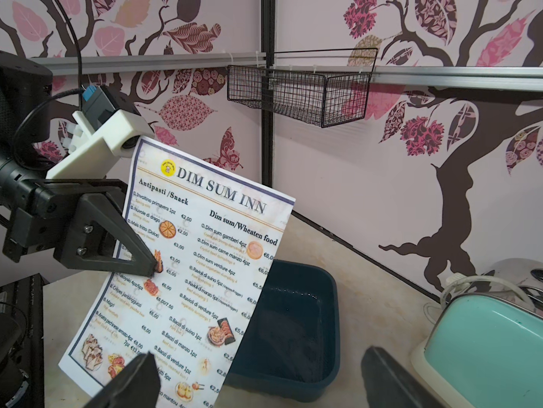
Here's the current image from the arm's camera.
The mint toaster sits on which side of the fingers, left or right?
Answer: right
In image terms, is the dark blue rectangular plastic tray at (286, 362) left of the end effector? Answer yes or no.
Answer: No
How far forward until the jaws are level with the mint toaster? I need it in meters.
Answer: 0.134
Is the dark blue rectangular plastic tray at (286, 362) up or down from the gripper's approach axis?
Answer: down
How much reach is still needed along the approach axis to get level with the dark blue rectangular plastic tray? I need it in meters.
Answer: 0.237
